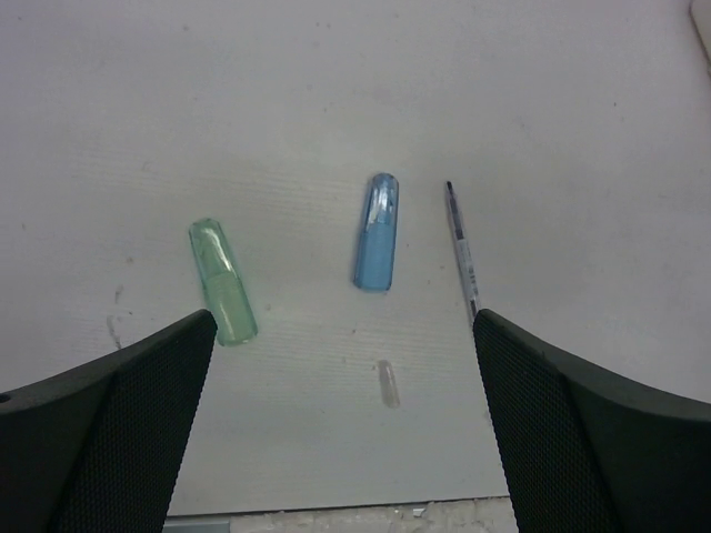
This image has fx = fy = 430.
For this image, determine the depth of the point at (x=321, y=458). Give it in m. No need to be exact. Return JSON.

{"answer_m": 0.31}

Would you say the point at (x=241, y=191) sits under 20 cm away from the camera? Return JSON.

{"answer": false}

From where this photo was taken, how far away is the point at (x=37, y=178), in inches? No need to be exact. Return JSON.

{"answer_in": 10}

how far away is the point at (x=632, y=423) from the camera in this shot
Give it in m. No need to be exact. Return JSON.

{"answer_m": 0.06}

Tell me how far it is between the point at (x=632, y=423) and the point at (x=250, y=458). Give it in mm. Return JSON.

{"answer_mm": 286}

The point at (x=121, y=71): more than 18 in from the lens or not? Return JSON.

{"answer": false}

